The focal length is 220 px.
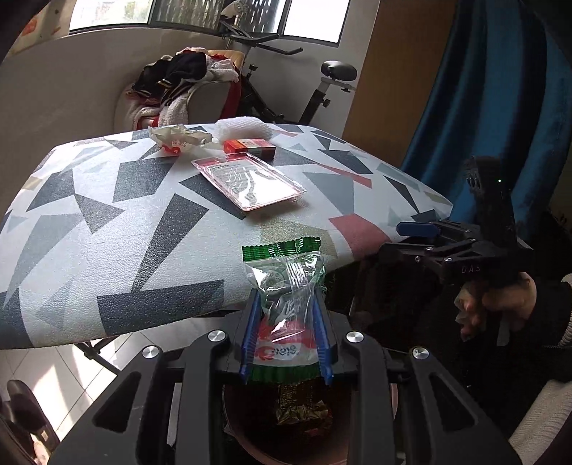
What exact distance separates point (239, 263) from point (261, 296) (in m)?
0.090

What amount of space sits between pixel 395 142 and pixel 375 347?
91.5 centimetres

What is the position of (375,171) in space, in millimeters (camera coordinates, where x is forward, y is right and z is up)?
(511, 223, 154)

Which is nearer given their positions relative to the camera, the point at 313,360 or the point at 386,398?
the point at 386,398

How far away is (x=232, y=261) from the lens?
0.675ft

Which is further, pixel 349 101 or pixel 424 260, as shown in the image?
pixel 349 101

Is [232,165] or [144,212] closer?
[144,212]

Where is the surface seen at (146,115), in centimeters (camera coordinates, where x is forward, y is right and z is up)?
(79.7, -65.8, 55.7)

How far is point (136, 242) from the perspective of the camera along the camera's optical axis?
193 mm

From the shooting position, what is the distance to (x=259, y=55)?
4.107 ft

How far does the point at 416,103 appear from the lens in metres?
0.650

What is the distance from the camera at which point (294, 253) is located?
143 mm

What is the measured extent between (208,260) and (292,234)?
3.94 inches

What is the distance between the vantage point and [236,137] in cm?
44.3

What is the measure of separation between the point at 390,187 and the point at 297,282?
0.411 m

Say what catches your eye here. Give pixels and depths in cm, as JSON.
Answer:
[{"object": "bag", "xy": [286, 311], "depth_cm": 11.3}]

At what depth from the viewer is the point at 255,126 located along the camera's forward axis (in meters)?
0.465

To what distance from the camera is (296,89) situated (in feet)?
4.278
